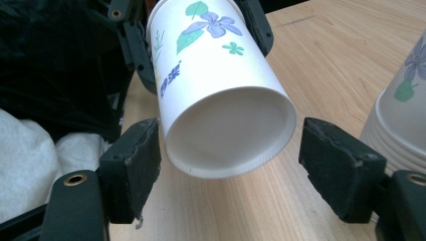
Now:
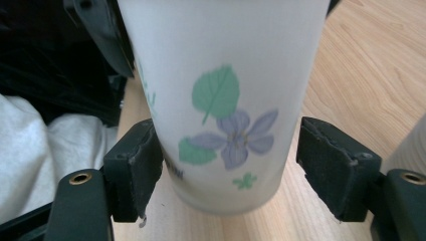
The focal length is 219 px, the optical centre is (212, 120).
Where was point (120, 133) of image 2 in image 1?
hidden
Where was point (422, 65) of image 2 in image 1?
[382, 75]
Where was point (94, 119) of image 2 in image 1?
[97, 137]
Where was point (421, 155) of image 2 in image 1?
hidden
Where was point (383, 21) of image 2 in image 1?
[350, 38]
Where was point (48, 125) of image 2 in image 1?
[56, 144]
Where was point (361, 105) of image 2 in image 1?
[332, 112]
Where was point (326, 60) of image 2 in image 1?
[302, 74]
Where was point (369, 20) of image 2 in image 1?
[338, 37]
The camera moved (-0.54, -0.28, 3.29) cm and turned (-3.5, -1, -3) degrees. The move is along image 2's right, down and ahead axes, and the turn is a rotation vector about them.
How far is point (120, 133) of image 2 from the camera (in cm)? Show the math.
Match in image 1: hidden, so can't triangulate
Estimated depth ≈ 28.5 cm
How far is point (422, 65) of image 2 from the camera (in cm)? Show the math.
Match in image 1: (382, 75)
Lens distortion: small
Corrected for the turn = (382, 75) rotated by (3.5, 1, 3) degrees = (393, 70)
Disparity in x = 393 − 422 = -29 px
Pixels from centre = 393 − 212 = 181 px
Depth = (focal length × move right − pixels from centre × move ahead) / disparity = (219 × (-0.54) − 181 × 3.29) / (-29) = (-118.26 − 595.49) / (-29) = -713.75 / (-29) = 24.6 cm
